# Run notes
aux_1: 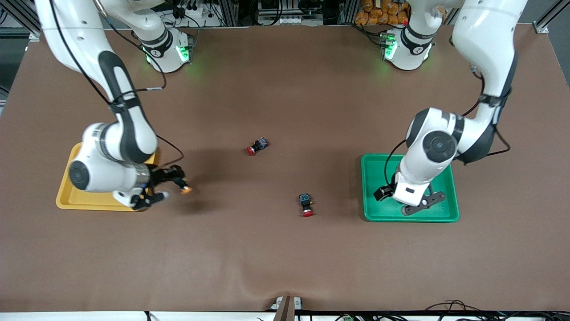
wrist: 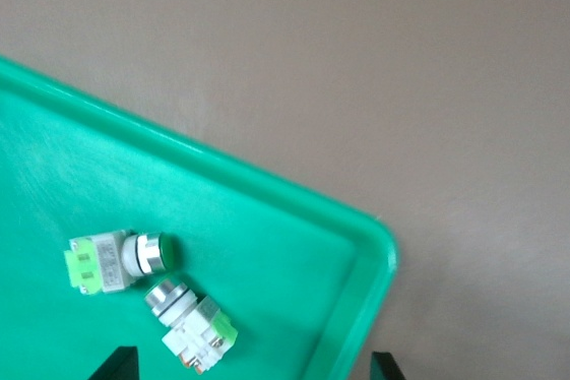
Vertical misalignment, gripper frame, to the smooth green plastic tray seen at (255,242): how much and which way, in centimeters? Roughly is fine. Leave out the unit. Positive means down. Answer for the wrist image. -4
